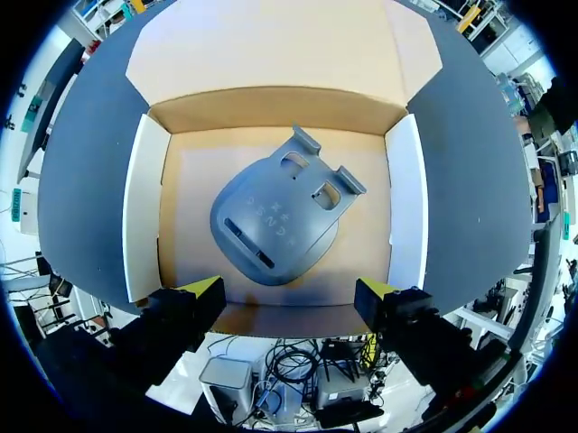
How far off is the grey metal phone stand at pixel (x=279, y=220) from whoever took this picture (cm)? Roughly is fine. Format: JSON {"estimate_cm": 11}
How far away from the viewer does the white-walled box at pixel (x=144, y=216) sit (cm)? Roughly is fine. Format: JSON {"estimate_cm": 12}
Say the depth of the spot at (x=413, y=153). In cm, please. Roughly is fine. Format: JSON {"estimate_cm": 10}
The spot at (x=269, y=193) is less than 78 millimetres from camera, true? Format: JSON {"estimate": false}
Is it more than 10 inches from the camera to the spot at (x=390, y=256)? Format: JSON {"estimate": false}
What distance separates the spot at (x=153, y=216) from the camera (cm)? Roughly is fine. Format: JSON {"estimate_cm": 13}
